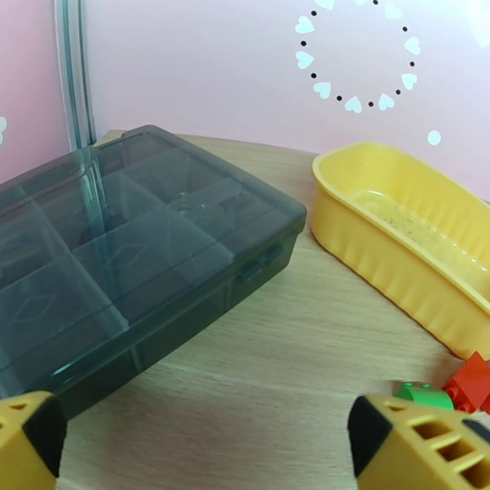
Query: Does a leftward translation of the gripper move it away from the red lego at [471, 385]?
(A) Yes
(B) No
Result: A
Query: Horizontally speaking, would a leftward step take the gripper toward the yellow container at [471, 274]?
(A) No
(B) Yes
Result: A
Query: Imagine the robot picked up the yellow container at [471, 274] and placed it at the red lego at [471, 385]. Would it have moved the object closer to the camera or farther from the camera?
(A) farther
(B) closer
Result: B
